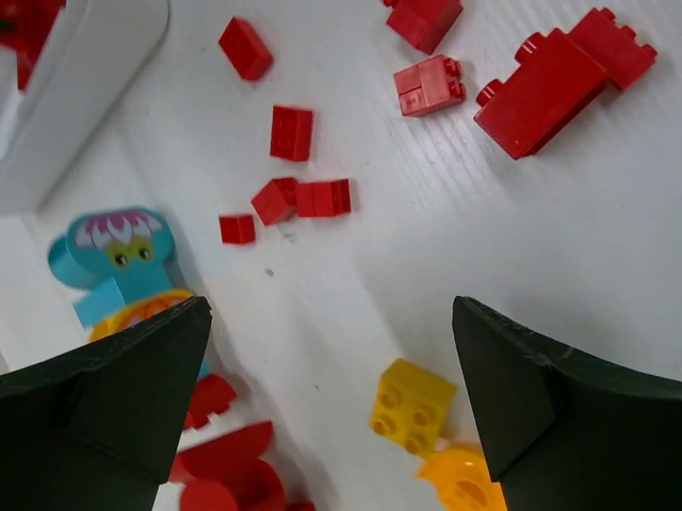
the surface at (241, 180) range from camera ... 9.0 inches
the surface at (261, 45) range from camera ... 7.6 inches
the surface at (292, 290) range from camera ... 9.0 inches
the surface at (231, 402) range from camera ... 11.2 inches
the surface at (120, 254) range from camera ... 9.5 inches
